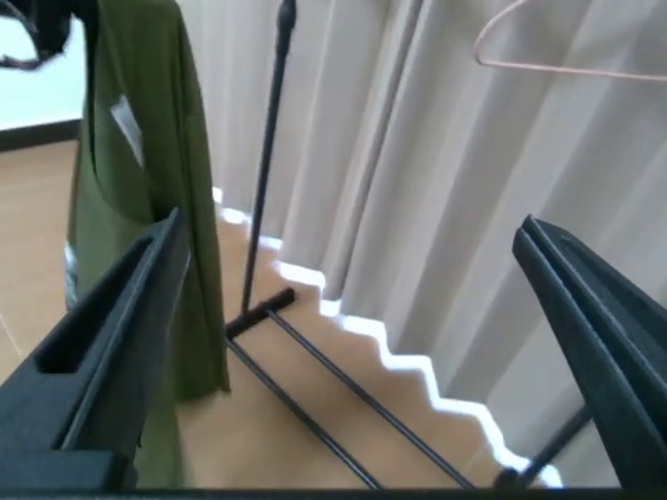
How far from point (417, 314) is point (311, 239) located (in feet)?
1.151

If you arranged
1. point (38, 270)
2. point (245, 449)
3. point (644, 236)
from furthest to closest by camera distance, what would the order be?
point (38, 270) → point (245, 449) → point (644, 236)

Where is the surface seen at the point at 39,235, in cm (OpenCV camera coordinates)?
(-86.9, -4.3, 132.8)

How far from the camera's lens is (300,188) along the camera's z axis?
117.0 centimetres

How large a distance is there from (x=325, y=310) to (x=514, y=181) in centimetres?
62.6

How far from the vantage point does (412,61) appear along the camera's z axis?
0.845 meters

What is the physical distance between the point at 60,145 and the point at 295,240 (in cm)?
107.1

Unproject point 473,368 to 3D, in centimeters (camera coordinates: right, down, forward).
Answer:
(33.2, 28.1, 108.7)

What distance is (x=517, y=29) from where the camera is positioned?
0.707 m

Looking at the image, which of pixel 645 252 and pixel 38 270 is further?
pixel 38 270

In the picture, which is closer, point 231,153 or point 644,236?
point 644,236

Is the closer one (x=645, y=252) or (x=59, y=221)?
(x=645, y=252)

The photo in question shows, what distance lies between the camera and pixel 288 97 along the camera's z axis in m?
1.106

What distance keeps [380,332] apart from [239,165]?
23.73 inches

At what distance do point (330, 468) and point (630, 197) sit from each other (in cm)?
74.2

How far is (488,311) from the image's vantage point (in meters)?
0.987

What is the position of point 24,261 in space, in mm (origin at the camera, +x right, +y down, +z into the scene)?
(-859, 33, 1245)

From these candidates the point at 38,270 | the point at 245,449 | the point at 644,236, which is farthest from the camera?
the point at 38,270

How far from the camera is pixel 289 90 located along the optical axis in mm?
1093

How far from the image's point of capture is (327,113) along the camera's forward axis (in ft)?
3.352

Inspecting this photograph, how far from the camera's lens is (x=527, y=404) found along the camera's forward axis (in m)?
1.016

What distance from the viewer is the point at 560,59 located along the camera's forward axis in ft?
2.328

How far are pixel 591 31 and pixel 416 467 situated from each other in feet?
2.806
